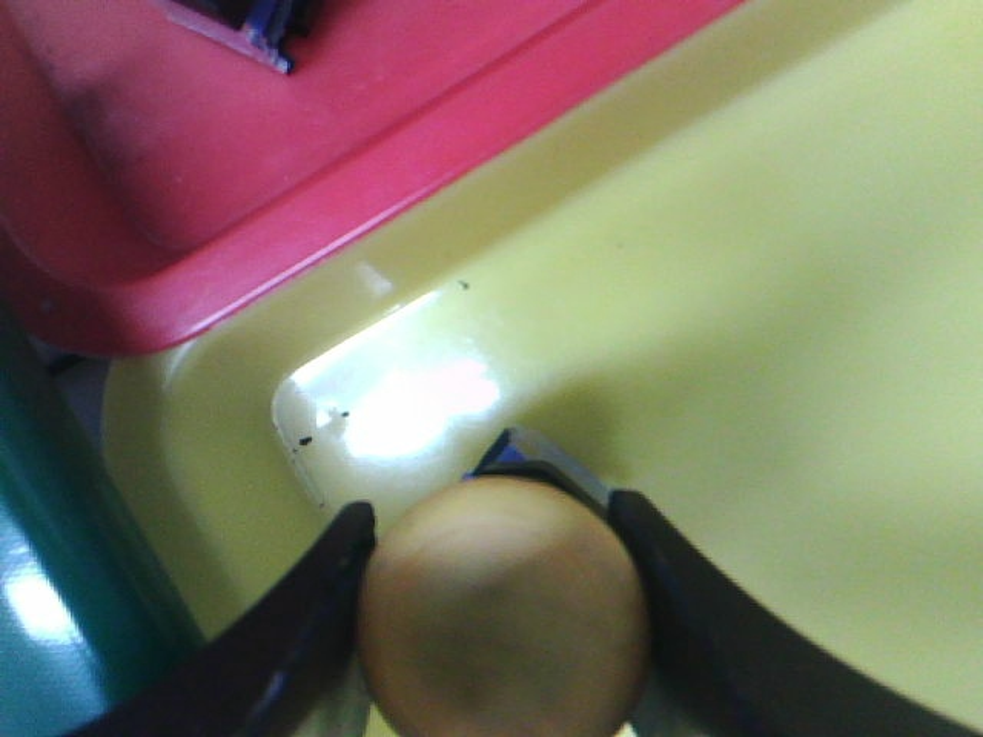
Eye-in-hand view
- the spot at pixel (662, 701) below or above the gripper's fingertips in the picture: below
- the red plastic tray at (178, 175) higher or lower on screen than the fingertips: higher
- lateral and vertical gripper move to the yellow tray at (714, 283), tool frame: 4.8 cm right; 2.5 cm up
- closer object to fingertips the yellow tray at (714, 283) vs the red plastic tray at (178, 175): the yellow tray
